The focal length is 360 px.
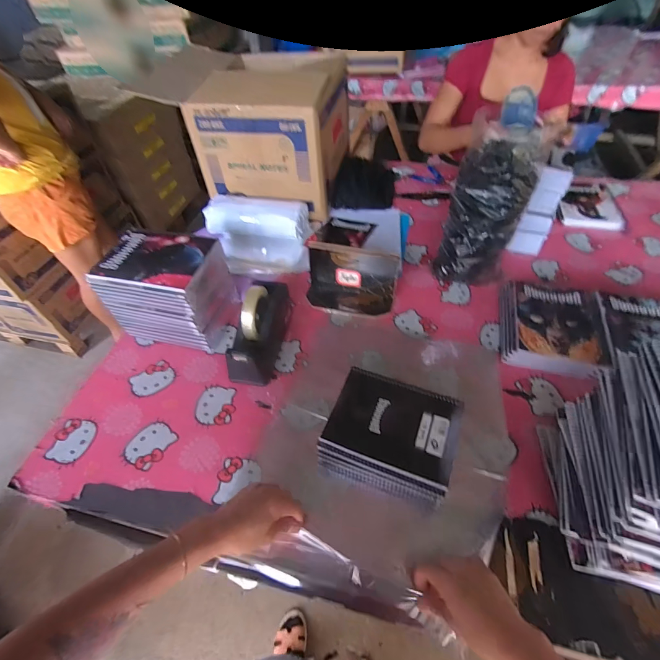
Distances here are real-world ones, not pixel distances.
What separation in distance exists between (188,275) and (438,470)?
1.739 feet

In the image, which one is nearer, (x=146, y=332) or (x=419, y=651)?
(x=146, y=332)

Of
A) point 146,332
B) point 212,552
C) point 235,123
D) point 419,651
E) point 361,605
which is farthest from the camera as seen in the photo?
point 419,651

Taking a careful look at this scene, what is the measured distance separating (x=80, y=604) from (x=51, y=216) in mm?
1544

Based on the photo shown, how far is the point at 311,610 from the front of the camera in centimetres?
119.4

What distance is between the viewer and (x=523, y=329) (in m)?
0.705

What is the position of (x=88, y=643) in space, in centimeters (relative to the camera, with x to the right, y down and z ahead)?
(-22.3, 29.0, 33.4)

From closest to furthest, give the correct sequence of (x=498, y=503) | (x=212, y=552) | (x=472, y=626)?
(x=472, y=626), (x=212, y=552), (x=498, y=503)

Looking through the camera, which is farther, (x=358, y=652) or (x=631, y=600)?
(x=358, y=652)

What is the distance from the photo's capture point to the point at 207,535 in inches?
17.06

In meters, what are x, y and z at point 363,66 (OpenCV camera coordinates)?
(0.177, -1.380, 1.893)

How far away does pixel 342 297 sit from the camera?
2.802 ft

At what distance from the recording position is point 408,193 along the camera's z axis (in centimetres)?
114.1

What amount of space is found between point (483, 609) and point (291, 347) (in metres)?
0.518

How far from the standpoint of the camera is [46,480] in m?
0.606

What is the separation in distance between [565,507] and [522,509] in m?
0.058

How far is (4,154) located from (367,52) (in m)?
1.603

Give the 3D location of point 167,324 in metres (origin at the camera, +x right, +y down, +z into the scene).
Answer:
(-0.321, -0.012, 0.714)

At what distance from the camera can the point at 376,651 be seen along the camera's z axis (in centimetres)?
115.0

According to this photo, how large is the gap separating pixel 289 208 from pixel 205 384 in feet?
1.751

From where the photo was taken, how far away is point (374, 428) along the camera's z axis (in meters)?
0.576

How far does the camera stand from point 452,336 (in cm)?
77.0

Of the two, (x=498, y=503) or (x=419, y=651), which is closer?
(x=498, y=503)
